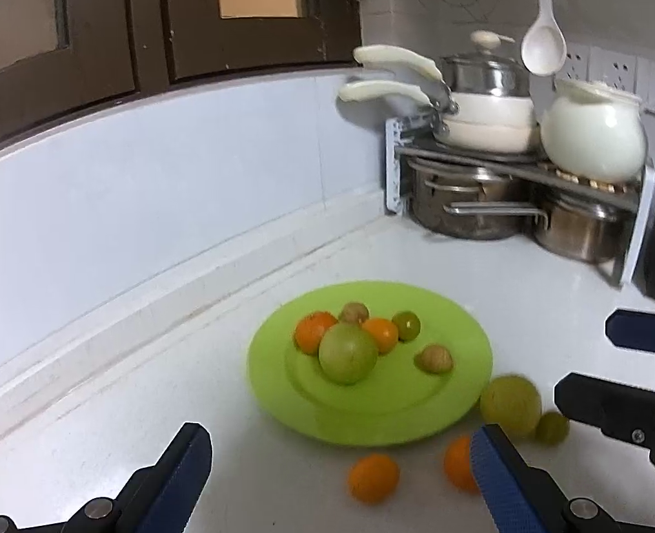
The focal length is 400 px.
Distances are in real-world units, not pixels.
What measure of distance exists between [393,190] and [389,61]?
0.221 metres

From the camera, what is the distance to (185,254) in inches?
17.30

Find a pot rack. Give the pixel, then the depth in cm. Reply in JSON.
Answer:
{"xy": [474, 158], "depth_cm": 51.8}

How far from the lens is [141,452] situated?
0.277 m

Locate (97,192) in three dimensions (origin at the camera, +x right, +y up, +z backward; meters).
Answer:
(-0.226, 0.080, -0.341)

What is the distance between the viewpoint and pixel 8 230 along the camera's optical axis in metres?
0.279

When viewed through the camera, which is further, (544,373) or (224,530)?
(544,373)

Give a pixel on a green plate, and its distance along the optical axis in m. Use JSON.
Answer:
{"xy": [448, 401], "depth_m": 0.288}

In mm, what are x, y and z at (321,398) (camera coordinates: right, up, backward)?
(-5, -109, -314)

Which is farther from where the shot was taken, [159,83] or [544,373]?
[159,83]

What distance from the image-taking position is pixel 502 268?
49.8 cm

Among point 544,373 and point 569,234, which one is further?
point 569,234

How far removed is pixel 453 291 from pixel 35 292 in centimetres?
46.1

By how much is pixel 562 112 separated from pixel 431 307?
12.19 inches

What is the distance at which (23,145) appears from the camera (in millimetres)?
277

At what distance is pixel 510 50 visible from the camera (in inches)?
19.70

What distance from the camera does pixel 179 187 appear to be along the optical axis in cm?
40.9

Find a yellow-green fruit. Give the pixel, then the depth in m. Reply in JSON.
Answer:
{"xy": [509, 397], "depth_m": 0.249}

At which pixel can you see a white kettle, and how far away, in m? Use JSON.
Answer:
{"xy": [593, 133], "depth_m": 0.386}

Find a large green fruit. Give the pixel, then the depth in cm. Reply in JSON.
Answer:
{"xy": [346, 354], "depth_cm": 31.1}

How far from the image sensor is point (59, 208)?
1.034 ft

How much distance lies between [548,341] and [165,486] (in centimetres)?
39.2
